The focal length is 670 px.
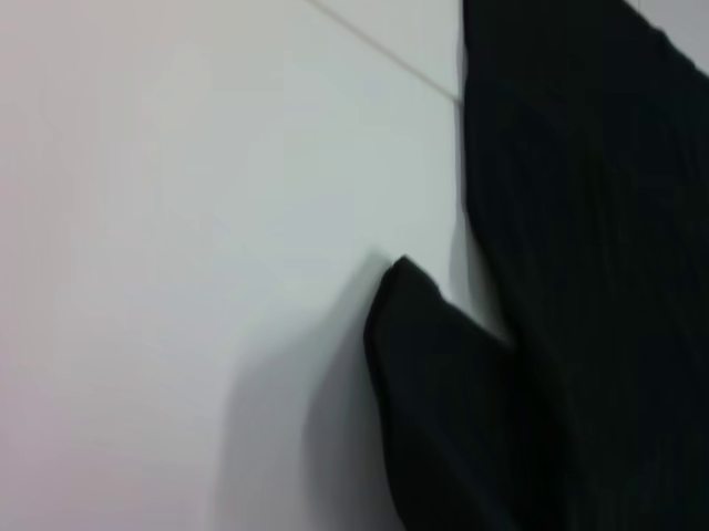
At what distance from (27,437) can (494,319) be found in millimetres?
205

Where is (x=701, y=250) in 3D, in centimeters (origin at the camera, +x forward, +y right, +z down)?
(48.3, 25.2, -1.4)

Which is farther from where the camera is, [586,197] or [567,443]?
[586,197]

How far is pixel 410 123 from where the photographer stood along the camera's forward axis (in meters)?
0.340

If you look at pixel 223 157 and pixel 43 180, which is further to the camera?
pixel 223 157

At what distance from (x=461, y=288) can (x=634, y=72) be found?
346 mm

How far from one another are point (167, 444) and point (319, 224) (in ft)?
0.360

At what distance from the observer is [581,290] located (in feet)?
1.205

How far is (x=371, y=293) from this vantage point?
10.70 inches

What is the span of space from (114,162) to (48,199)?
0.093ft

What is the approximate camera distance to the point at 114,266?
0.687 feet

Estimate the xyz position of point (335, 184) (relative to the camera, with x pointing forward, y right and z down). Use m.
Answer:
(0.286, -0.005, -0.037)

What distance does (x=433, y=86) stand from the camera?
36.9cm

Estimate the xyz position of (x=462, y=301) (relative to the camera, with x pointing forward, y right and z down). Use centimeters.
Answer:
(30.5, 5.2, 1.4)

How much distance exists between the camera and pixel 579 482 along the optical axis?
27.7 centimetres

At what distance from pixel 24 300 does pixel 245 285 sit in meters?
0.072

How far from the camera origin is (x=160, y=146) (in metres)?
0.240

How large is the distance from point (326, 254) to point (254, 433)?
80 millimetres

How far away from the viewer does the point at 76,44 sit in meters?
0.237

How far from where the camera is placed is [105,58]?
24.3 cm

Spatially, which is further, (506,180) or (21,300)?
(506,180)

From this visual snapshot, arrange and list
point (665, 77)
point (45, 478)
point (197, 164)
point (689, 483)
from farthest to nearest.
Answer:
point (665, 77), point (689, 483), point (197, 164), point (45, 478)

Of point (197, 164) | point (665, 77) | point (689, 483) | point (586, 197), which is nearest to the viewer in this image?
point (197, 164)
